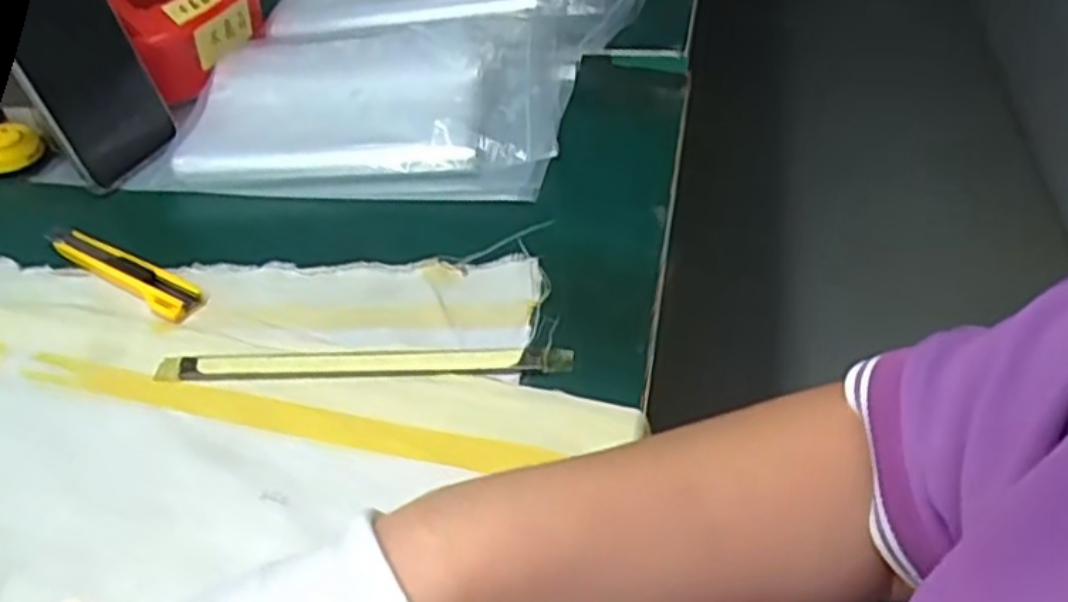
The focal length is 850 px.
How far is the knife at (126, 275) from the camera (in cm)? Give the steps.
Edges: (55, 231), (194, 311)
Physical size across the view ~ 8.9 cm
Size in pixels = sqrt((194 - 55)**2 + (311 - 231)**2) = 160 px
Distance = focal length * physical size / size in pixels = 850 * 8.9 / 160 = 47.3 cm
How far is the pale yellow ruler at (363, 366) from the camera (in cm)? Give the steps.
Edges: (156, 368), (575, 358)
Physical size across the view ~ 20.1 cm
Size in pixels = sqrt((575 - 156)**2 + (368 - 358)**2) = 419 px
Distance = focal length * physical size / size in pixels = 850 * 20.1 / 419 = 40.8 cm
